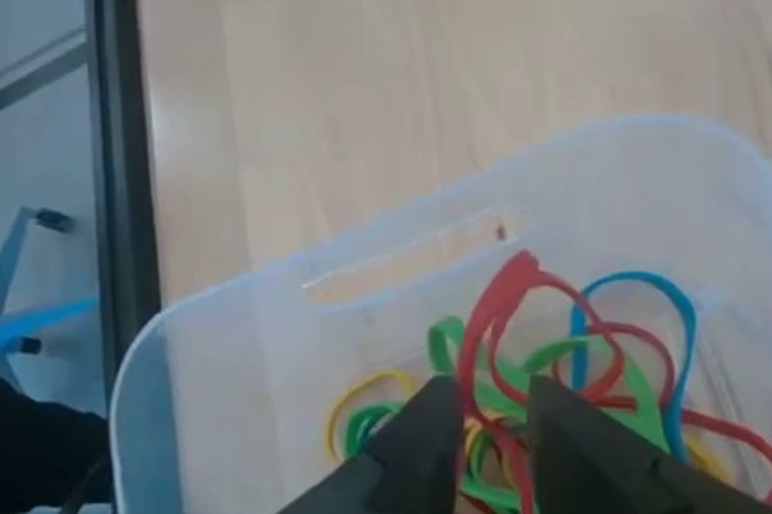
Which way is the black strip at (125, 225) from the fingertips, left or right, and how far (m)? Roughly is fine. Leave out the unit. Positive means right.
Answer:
-0.14
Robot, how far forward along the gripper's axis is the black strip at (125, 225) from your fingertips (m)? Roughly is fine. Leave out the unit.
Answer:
0.15
